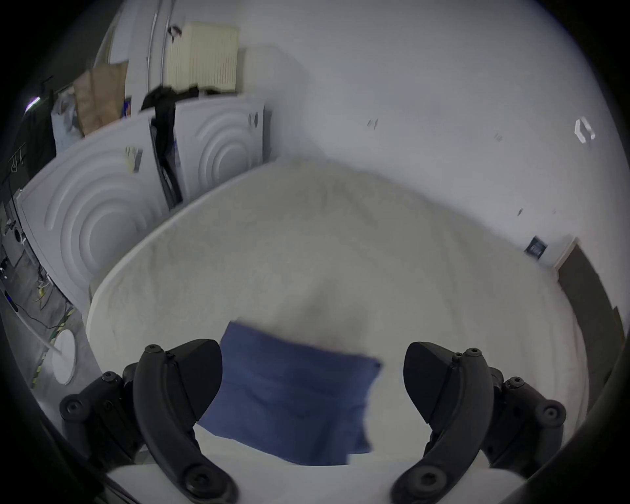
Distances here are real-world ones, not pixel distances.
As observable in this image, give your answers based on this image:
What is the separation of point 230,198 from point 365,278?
0.469m

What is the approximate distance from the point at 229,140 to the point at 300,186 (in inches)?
18.75

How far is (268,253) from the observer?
39.9 centimetres

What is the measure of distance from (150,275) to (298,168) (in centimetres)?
69.5

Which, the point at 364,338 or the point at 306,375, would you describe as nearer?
the point at 306,375

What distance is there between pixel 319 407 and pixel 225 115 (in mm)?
1024

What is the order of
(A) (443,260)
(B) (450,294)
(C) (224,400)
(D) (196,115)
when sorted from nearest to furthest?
(C) (224,400)
(B) (450,294)
(A) (443,260)
(D) (196,115)

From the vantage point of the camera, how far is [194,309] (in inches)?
11.16

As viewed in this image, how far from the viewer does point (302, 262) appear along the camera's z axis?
39.1 centimetres

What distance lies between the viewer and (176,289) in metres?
0.302

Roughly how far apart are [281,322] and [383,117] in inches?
39.08

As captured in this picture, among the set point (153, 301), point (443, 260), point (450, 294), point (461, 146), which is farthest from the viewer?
point (461, 146)

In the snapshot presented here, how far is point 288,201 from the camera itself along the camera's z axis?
55.7cm

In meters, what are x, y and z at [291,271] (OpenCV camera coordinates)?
(-0.048, 0.037, 0.372)

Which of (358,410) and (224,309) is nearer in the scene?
(358,410)

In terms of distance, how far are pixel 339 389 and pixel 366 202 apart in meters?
0.566

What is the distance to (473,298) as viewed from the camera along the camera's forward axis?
1.199 ft

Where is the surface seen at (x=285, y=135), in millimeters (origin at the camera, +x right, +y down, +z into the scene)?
(-185, -737, 1010)

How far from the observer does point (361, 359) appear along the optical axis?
262 millimetres

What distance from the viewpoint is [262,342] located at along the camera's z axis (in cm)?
26.3

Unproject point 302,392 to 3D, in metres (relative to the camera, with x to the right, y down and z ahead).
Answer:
(-0.018, 0.189, 0.208)

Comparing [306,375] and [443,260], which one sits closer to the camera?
[306,375]

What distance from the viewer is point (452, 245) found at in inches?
20.62
